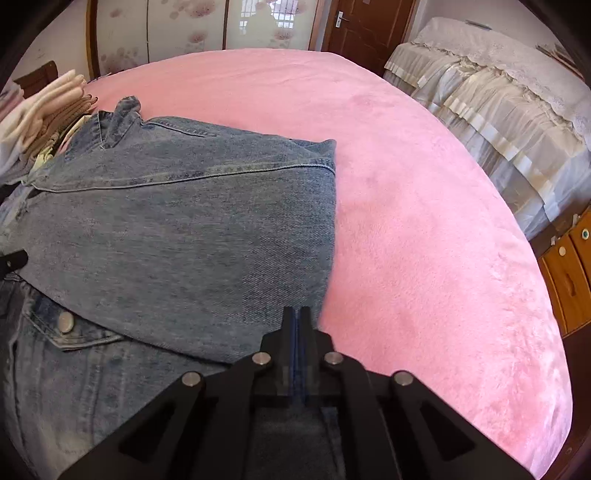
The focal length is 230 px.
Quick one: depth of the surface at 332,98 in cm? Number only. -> 33
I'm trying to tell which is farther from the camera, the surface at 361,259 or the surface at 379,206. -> surface at 379,206
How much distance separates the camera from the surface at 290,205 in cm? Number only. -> 16
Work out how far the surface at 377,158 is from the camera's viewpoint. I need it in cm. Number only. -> 22
